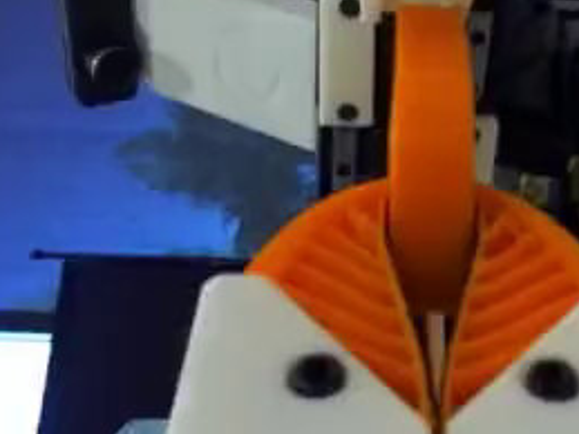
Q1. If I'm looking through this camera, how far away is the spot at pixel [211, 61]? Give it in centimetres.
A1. I'd say 33.7 centimetres.

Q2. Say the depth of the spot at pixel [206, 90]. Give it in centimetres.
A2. That's 34.5 centimetres.

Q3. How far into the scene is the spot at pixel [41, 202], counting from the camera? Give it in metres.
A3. Roughly 2.556 metres.

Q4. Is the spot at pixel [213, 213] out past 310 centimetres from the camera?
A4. no

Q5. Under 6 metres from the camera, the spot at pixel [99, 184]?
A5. yes

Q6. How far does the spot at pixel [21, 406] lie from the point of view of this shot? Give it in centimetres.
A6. Approximately 248.7 centimetres.

